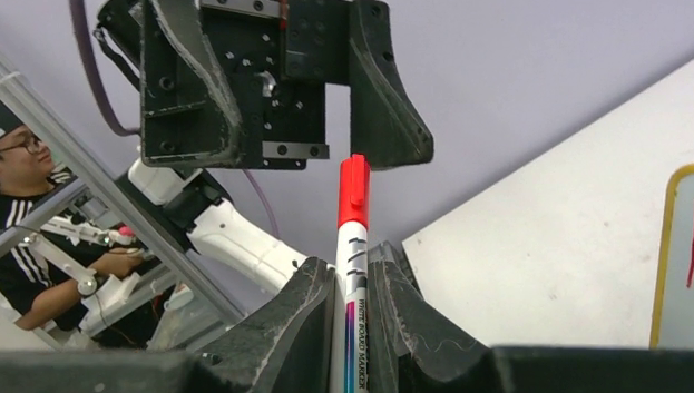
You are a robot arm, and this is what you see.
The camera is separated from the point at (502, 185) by 30.5in.
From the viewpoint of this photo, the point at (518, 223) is 26.5in away.
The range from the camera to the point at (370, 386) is 4.3in.
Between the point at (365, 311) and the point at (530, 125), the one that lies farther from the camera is the point at (530, 125).
